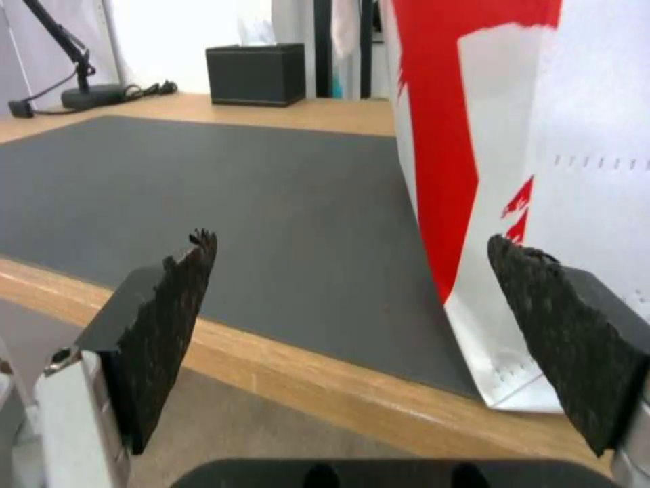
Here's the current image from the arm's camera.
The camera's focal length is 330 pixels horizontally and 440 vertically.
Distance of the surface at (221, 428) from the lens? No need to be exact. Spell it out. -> one hundred nineteen centimetres
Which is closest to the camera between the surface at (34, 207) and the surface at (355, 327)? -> the surface at (355, 327)
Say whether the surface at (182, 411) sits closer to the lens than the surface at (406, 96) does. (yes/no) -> no
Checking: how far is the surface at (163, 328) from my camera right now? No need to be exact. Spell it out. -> nine centimetres
